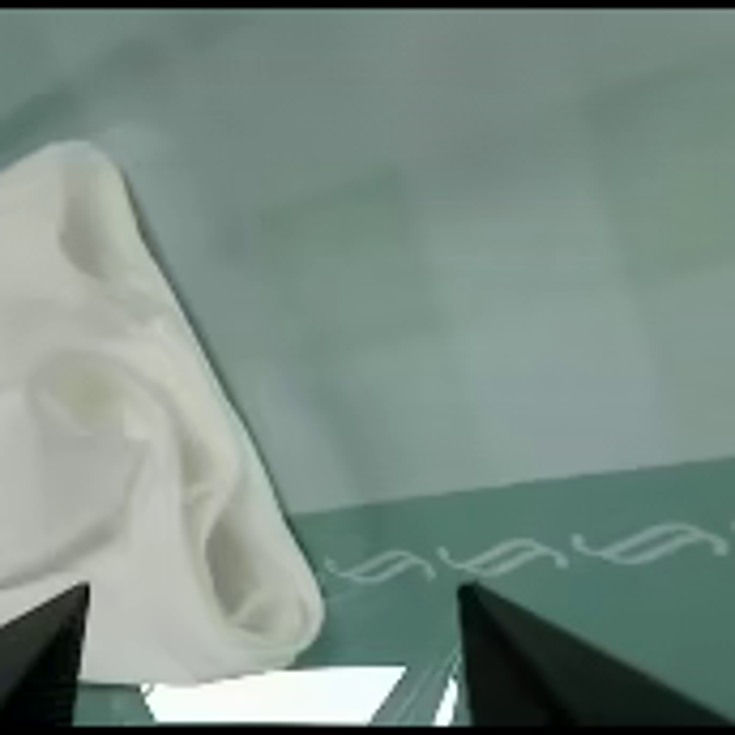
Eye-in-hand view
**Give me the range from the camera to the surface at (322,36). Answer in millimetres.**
224 mm

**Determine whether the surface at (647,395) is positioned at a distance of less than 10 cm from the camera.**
Nope

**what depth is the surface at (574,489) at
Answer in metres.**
0.243 m

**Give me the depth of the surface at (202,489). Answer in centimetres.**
29.1 cm

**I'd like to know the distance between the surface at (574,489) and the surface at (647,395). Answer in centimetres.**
3.1 cm

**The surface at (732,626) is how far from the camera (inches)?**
9.4 in

